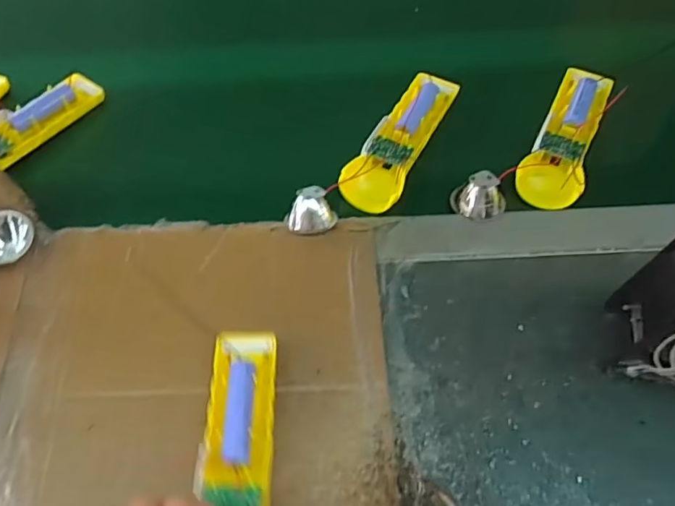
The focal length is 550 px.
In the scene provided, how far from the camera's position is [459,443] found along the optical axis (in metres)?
0.372

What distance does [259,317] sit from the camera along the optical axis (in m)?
0.399

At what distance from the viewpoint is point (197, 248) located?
0.422 m

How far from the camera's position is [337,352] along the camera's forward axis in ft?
1.280

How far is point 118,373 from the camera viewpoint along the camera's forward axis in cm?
37.9

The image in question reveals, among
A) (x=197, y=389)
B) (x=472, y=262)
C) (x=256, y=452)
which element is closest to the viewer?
(x=256, y=452)

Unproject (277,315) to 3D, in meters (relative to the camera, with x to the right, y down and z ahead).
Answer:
(-0.044, 0.046, 0.401)

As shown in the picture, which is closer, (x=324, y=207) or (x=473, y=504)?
(x=473, y=504)

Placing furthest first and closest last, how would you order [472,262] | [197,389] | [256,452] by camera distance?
[472,262] > [197,389] > [256,452]

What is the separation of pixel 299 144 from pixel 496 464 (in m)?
0.315

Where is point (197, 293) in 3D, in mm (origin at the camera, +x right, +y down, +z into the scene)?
(-105, 31, 405)

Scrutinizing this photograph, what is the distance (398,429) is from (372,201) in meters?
0.173

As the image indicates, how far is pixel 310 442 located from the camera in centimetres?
36.3

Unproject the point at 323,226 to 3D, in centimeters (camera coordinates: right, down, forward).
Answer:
(-1.1, -2.1, 42.7)

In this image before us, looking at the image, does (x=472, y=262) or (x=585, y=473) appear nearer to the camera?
(x=585, y=473)

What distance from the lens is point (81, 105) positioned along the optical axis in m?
0.485

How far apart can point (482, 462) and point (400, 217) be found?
187mm

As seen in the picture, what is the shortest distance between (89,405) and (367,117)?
1.072 feet

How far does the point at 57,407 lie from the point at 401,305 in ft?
0.836

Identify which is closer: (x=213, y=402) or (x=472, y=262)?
(x=213, y=402)

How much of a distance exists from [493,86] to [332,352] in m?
0.272

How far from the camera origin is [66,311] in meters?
0.394

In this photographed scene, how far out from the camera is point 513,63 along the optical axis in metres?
0.496
